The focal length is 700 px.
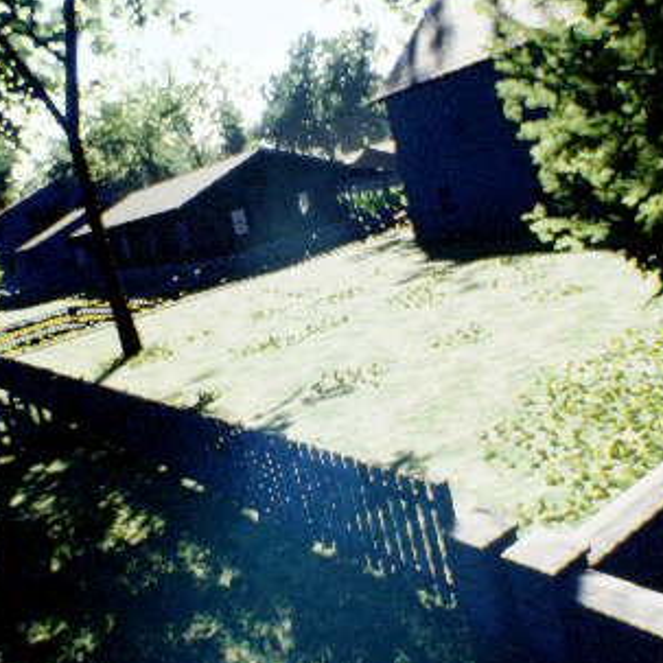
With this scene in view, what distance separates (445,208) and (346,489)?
29.7 meters

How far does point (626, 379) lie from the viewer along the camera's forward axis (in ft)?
34.9

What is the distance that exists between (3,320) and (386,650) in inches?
1903

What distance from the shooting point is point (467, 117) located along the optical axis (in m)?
29.4

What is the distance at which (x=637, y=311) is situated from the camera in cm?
1397

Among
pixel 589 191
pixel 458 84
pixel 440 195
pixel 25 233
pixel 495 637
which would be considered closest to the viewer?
pixel 589 191

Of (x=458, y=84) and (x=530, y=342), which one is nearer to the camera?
(x=530, y=342)

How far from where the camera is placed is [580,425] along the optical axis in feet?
30.4

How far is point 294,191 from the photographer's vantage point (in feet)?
144

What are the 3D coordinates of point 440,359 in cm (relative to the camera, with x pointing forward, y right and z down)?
(1389, 212, 56)

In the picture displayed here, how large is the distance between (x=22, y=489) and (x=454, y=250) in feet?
66.4

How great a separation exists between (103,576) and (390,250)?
26.7 m

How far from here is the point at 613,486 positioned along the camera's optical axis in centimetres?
770

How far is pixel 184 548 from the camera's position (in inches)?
331

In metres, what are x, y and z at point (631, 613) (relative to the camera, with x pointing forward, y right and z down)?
(4.56, 1.90, 1.80)

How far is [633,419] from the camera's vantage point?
917 centimetres

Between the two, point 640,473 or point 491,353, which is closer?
point 640,473

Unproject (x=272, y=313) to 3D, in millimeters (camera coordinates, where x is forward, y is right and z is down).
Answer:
(23898, -2068, -601)

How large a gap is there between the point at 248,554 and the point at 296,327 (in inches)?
507

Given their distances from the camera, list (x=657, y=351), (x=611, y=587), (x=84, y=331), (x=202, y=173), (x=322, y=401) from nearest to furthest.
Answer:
(x=611, y=587), (x=657, y=351), (x=322, y=401), (x=84, y=331), (x=202, y=173)

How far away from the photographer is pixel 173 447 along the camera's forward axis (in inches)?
419

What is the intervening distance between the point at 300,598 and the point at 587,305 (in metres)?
10.8
